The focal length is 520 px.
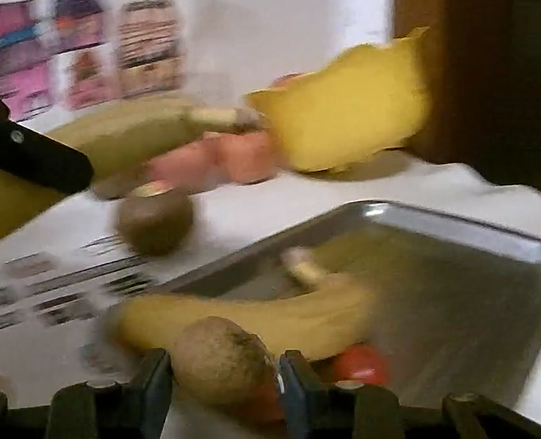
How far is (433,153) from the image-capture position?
0.685 metres

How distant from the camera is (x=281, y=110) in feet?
1.653

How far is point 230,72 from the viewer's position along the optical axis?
0.592m

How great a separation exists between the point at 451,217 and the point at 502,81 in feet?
1.558

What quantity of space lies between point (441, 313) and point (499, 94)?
60.1cm

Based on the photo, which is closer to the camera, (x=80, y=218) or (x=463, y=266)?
(x=463, y=266)

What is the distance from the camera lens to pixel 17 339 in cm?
26.7

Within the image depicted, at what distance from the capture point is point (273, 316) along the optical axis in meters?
0.231

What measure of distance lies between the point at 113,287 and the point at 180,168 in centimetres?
17.3

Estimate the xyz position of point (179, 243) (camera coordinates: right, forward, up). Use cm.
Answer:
(-6.4, 37.0, -1.7)

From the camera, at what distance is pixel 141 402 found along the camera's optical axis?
0.094 meters

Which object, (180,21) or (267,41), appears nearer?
(180,21)

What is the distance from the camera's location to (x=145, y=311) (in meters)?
0.231

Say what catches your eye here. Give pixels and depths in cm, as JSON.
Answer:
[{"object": "brown fruit", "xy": [223, 361], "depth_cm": 13.6}]

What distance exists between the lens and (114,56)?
0.482 m

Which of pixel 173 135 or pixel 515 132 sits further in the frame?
pixel 515 132

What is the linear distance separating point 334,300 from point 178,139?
109mm

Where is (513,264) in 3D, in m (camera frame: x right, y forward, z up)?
(0.187, 0.374, -0.033)
